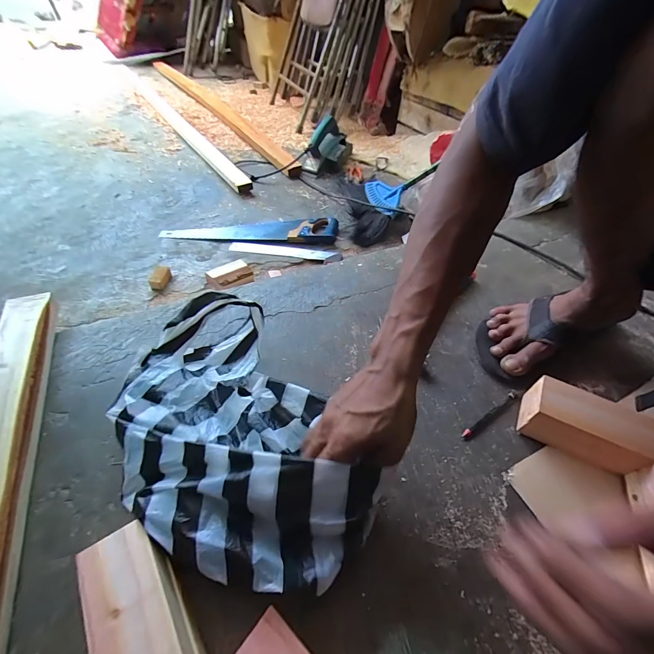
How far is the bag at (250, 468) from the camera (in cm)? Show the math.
Opposite edges: (150, 350), (326, 591)
Physical size across the view: about 30.3 cm
Apparent size = sqrt((326 - 150)^2 + (591 - 350)^2) = 298 px
Focal length: about 330 px
Depth = focal length * physical size / apparent size = 330 * 30.3 / 298 = 33.6 cm
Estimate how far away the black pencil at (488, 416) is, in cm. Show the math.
Opposite edges: (462, 439), (517, 394)
Physical size across the view: about 9.6 cm
Apparent size = sqrt((517 - 462)^2 + (439 - 394)^2) = 71 px
Depth = focal length * physical size / apparent size = 330 * 9.6 / 71 = 44.6 cm
